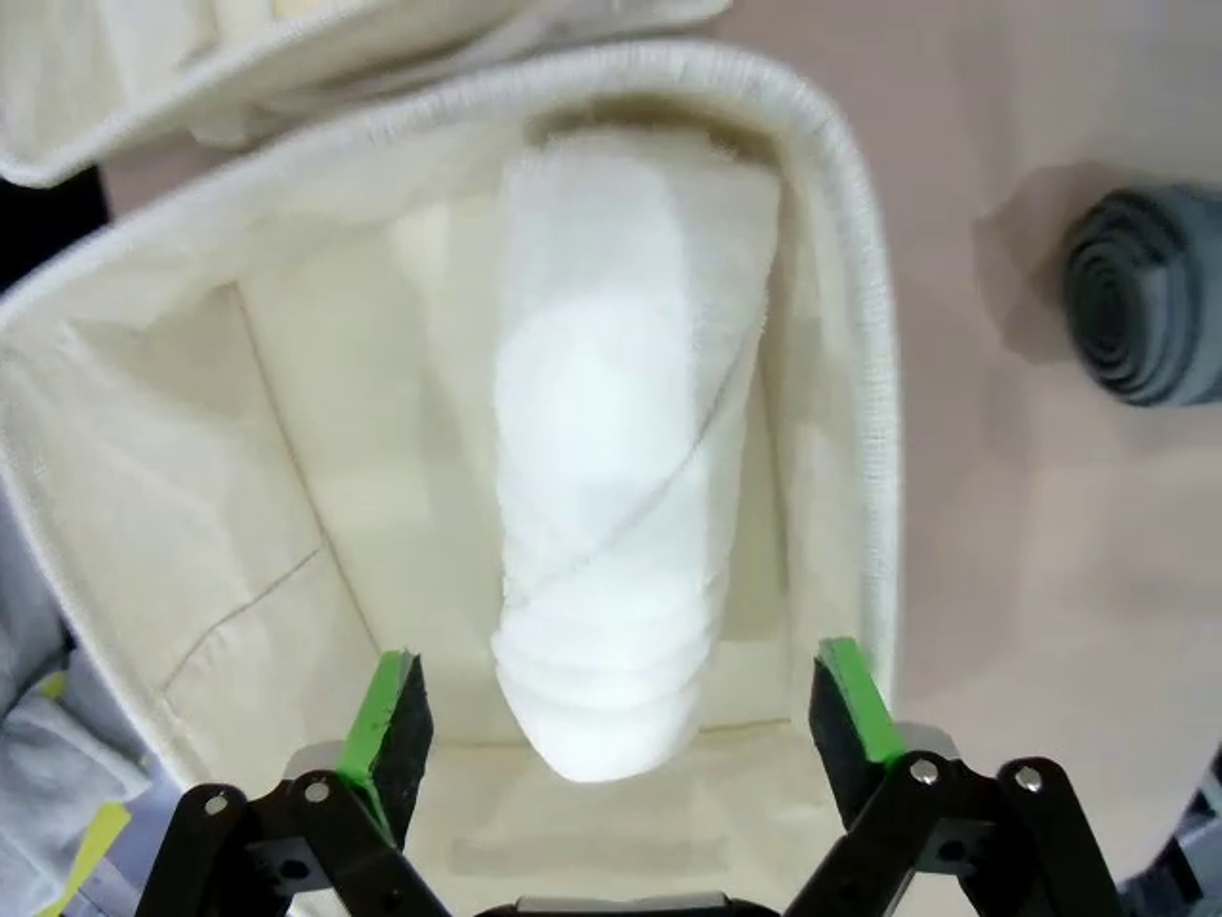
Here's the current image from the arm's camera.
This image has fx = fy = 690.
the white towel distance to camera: 188 millimeters.
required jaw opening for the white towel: 73 millimeters.
